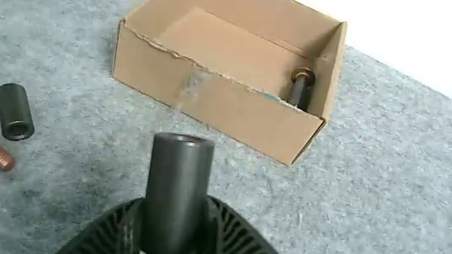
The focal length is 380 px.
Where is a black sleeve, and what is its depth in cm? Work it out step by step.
Position in the image: (178, 177)
Edges: (145, 193), (205, 201)
Span in pixels = √((205 - 145)² + (201 - 193)²) = 61 px
Real span ≈ 1.8 cm
Distance from the camera = focal length · real span / span in pixels = 380 · 1.8 / 61 = 11.2 cm
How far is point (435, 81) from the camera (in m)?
0.41
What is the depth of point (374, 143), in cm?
31.9
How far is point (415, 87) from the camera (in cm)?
39.8
